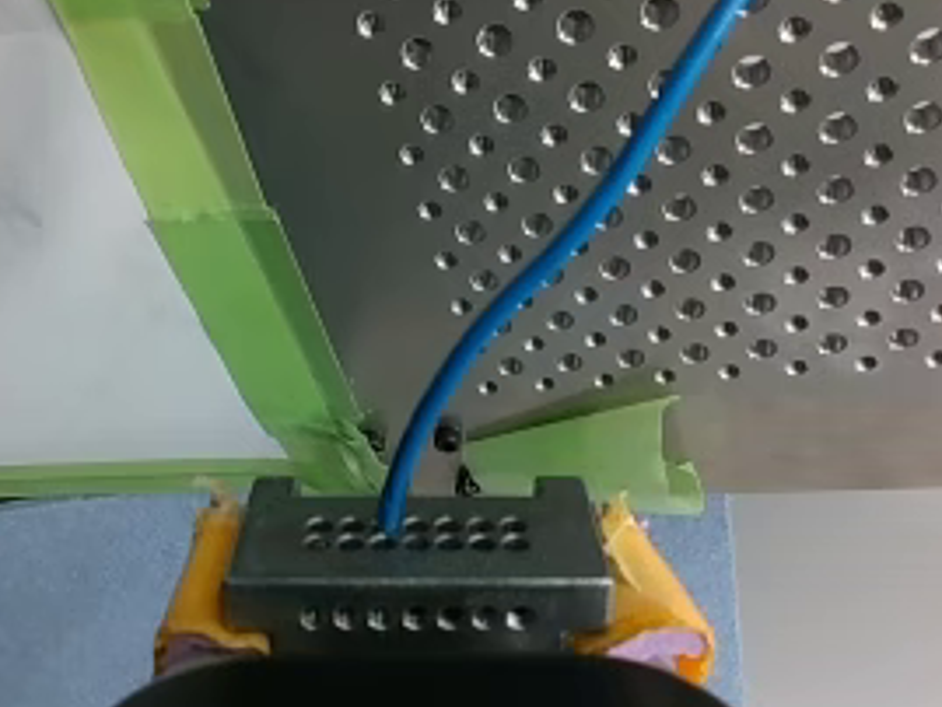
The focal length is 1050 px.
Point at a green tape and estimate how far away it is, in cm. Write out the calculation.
Pixel: (600, 446)
Edges: (467, 456), (663, 456)
Apparent size = 663 - 467 = 196 px
Physical size: about 7.3 cm
Distance = focal length * physical size / apparent size = 1050 * 7.3 / 196 = 39.1 cm
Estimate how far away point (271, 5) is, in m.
0.27
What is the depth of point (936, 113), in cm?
26.6
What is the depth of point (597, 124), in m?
0.28
